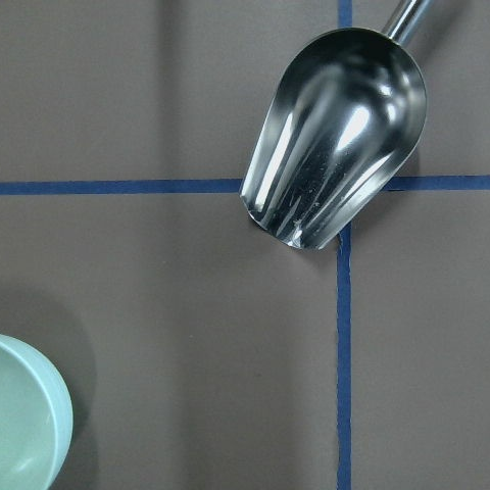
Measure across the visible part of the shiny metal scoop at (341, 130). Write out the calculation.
Actual span ≈ 14.7 cm
Opposite edges: (298, 248), (378, 32)
Span in pixels = √((378 − 298)² + (248 − 32)²) = 230 px
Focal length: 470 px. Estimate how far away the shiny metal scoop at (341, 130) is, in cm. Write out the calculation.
Distance from the camera = focal length × actual span ÷ span in pixels = 470 × 14.7 ÷ 230 = 30.0 cm
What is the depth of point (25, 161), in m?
0.360
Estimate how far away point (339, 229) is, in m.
0.317
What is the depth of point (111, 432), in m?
0.354
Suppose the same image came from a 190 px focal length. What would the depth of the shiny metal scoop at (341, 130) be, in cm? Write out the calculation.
Distance from the camera = focal length × actual span ÷ span in pixels = 190 × 14.7 ÷ 230 = 12.1 cm
